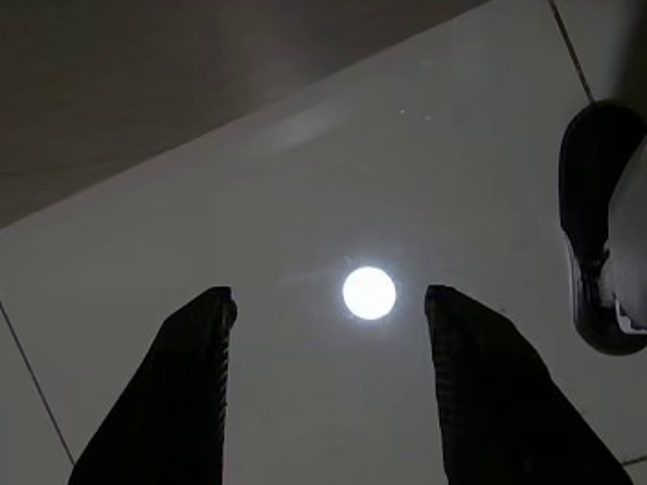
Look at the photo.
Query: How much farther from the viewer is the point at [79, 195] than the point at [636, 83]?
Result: 0.096 metres
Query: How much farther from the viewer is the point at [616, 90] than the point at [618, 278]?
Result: 0.181 metres
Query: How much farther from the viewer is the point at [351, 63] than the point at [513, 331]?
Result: 0.502 metres
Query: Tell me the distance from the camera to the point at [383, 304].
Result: 0.655 metres
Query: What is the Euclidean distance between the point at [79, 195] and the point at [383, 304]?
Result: 0.303 metres
